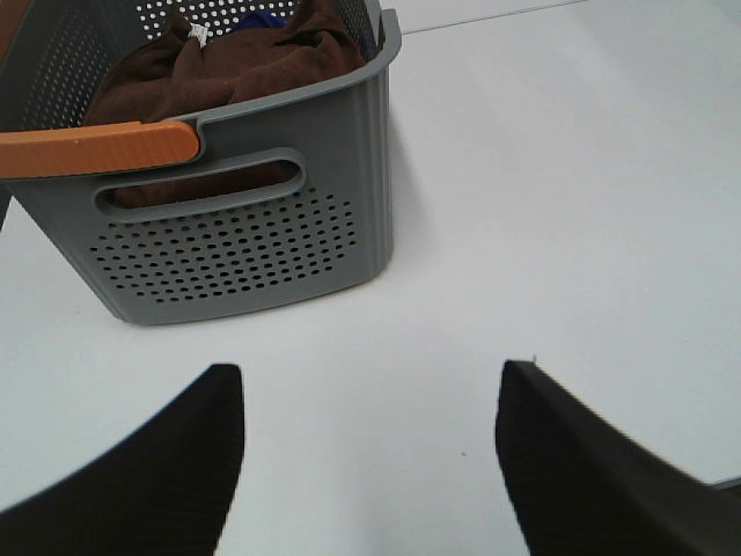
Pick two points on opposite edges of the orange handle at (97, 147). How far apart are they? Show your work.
Physical size: about 2.5 cm
Edges: (96, 125), (100, 173)
Apparent size = sqrt((100 - 96)^2 + (173 - 125)^2) = 48 px
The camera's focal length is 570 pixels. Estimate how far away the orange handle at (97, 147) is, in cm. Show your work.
Depth = focal length * physical size / apparent size = 570 * 2.5 / 48 = 29.7 cm
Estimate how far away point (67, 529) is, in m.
0.063
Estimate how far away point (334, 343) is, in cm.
42.7
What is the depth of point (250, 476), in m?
0.368
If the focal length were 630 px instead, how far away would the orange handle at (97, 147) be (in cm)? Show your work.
Depth = focal length * physical size / apparent size = 630 * 2.5 / 48 = 32.8 cm
